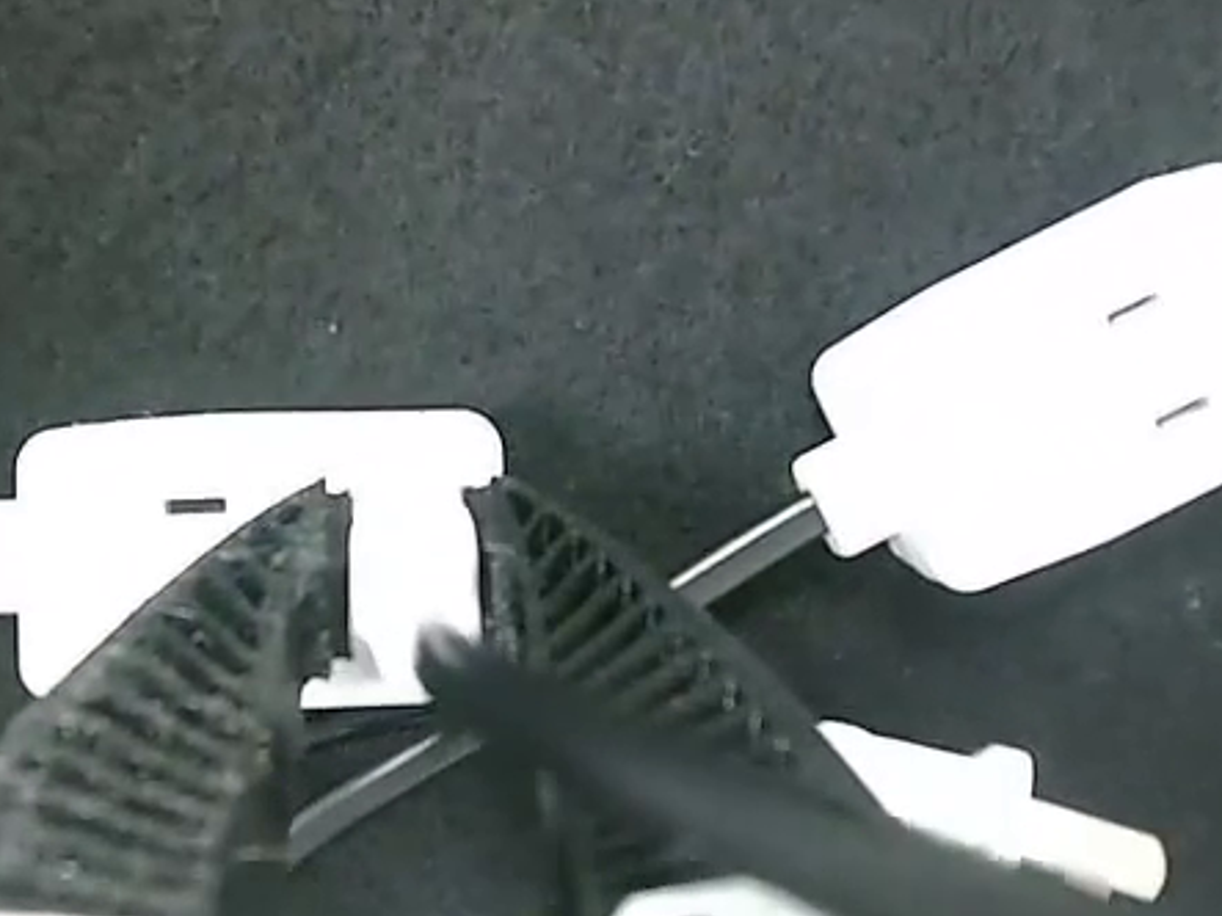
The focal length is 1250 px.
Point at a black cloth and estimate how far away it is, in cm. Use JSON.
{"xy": [75, 84], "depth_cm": 13.8}
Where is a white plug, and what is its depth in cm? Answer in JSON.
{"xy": [1148, 349], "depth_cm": 12.5}
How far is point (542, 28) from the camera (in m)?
0.140
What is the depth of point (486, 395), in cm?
14.1
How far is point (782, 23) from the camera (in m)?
0.141
